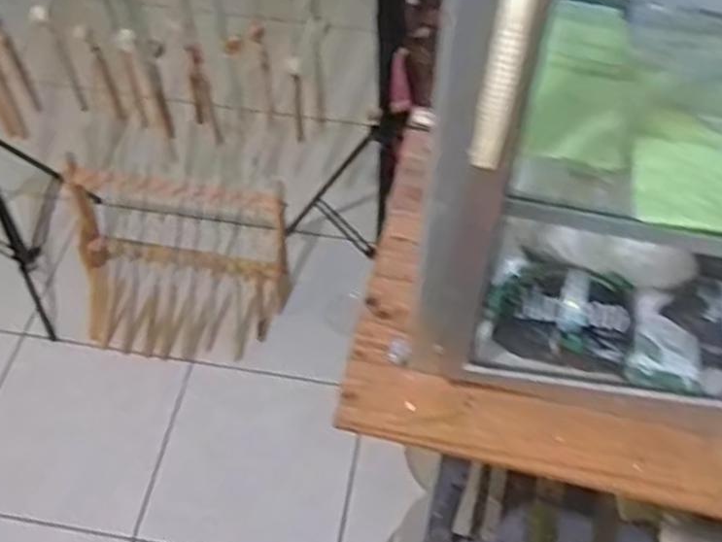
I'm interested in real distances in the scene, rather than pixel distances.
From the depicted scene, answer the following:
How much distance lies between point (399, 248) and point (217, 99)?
0.727 m

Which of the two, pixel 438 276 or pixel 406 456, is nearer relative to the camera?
pixel 438 276

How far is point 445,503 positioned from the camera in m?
0.979

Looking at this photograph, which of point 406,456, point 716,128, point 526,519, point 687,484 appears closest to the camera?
point 716,128

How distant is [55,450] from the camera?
1.614 meters

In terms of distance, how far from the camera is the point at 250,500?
1.531 meters

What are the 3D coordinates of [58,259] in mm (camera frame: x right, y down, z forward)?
(-693, -26, 1783)

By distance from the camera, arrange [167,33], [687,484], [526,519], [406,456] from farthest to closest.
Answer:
1. [406,456]
2. [167,33]
3. [526,519]
4. [687,484]

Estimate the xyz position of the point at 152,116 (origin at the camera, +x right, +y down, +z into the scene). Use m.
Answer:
(-0.396, -0.294, 1.474)

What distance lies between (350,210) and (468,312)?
1261 millimetres

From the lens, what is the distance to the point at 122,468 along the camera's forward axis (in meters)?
1.578

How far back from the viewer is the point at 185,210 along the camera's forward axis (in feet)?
5.372

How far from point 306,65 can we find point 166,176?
43.0 cm

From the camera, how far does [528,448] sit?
0.756 meters

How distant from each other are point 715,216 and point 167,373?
1316 millimetres

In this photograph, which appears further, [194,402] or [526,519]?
[194,402]

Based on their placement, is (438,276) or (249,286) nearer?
(438,276)

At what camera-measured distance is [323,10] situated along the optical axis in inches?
50.02

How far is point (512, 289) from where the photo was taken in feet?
2.466

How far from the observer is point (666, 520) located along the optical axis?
1.138m

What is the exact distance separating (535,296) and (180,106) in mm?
931

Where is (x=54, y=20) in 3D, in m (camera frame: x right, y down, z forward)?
(-0.495, -0.405, 1.259)

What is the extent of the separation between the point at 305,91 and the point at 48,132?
1033 mm
